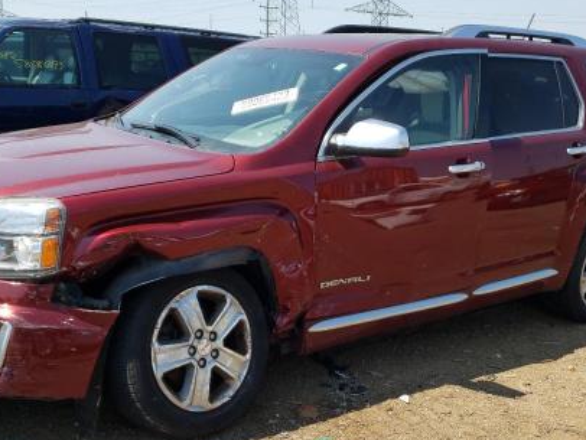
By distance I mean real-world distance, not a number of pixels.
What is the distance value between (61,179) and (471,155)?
2.27 m

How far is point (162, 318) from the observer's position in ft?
10.4

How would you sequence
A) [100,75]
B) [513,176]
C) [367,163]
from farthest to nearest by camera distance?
[100,75] → [513,176] → [367,163]

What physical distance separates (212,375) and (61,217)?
1.03 metres

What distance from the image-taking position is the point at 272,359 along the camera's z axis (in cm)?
418

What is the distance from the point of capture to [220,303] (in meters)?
3.38

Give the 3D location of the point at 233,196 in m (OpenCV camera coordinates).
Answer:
(-0.26, -0.10, 3.36)

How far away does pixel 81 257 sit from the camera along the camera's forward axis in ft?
9.67

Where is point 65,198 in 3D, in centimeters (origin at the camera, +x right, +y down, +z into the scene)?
(-88, -8, 296)

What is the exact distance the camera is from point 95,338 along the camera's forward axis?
2970 mm

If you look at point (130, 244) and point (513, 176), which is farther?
point (513, 176)

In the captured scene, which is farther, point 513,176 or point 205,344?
point 513,176

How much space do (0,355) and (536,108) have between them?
11.5 feet

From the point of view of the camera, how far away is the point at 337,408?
149 inches

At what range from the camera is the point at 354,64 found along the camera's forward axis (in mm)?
3995

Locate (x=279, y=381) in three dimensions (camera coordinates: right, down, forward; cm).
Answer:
(-7, 86, 406)

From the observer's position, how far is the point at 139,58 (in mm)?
7930

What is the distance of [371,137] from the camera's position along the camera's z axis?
11.7ft

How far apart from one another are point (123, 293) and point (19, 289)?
40 cm

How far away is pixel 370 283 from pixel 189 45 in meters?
5.05

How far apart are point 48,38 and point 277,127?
4714 mm

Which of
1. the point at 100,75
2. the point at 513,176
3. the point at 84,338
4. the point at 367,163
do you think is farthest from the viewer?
the point at 100,75
